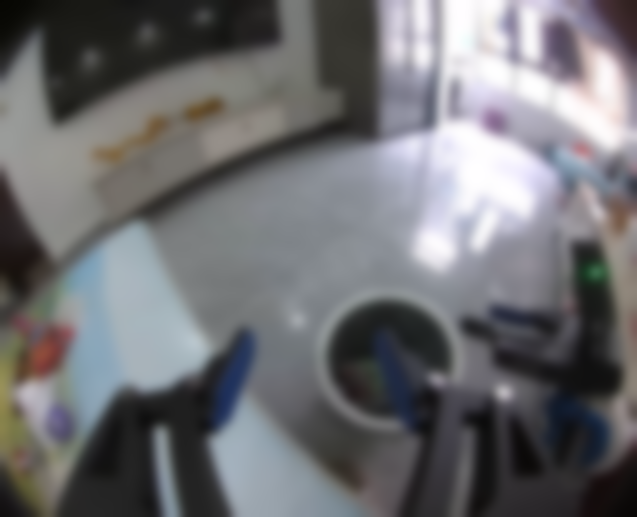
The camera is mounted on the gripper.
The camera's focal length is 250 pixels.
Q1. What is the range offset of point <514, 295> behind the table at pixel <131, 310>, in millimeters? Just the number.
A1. 507

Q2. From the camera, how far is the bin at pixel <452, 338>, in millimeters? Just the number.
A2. 371

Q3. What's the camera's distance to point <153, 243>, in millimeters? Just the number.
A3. 283

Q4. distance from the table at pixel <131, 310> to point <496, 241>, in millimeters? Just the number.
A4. 1275

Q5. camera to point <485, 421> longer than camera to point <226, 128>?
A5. Nope.

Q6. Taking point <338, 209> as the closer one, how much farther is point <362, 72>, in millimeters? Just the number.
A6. 249

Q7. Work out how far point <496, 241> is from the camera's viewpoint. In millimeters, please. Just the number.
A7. 913

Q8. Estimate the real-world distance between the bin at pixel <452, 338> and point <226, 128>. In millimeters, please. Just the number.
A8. 1444

